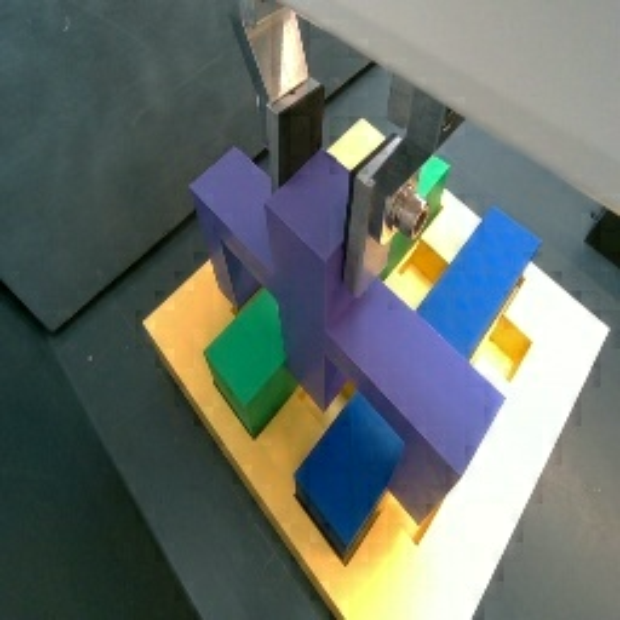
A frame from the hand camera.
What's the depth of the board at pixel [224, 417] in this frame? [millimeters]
Depth: 231 mm.
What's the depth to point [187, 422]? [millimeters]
Point [187, 422] sits about 283 mm away.
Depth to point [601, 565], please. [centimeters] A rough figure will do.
Close to 25 cm.
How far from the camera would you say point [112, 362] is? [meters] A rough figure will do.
Point [112, 362] sits about 0.30 m away.
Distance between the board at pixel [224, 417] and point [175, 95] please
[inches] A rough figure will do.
Roughly 9 in.
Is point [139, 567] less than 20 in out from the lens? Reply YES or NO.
YES
